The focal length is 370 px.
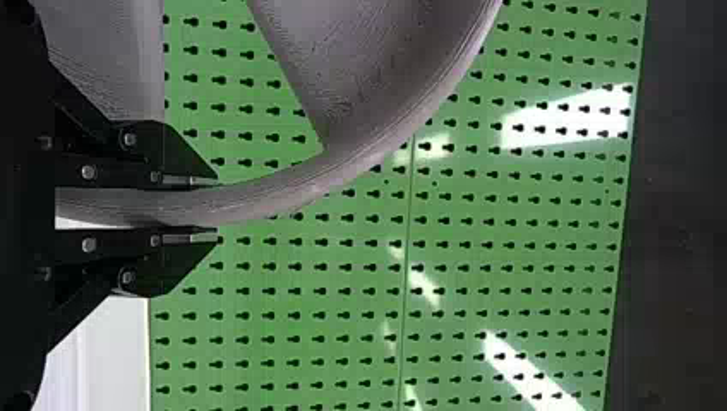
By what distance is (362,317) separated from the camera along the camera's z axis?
0.69 metres

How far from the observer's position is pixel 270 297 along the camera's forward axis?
68.8 centimetres

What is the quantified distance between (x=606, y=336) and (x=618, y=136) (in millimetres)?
408

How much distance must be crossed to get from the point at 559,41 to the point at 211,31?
0.63m

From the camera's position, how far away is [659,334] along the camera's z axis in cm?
99.9

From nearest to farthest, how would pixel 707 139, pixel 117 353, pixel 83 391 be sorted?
pixel 83 391 < pixel 117 353 < pixel 707 139

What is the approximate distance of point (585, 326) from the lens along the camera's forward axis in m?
0.74

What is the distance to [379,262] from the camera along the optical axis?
2.242 ft

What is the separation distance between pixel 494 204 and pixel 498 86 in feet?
0.72

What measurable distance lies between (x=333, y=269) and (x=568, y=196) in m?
0.48

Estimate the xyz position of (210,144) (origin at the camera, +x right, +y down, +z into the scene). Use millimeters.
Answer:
(-262, -109, 622)

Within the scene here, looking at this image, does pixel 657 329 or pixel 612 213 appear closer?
pixel 612 213

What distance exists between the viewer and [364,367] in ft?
2.30

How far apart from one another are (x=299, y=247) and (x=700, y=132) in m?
1.09

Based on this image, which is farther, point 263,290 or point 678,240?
point 678,240

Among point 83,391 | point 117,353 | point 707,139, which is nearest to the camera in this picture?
point 83,391

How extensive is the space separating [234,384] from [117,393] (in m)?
0.19

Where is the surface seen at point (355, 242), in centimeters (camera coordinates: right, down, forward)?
(-1.7, 6.1, 67.6)

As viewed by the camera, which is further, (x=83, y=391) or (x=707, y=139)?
(x=707, y=139)

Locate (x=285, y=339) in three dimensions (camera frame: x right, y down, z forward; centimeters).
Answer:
(-15.0, 24.7, 69.6)

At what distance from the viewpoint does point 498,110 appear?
0.69m

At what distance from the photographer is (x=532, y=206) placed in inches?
27.91

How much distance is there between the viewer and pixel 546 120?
701 millimetres
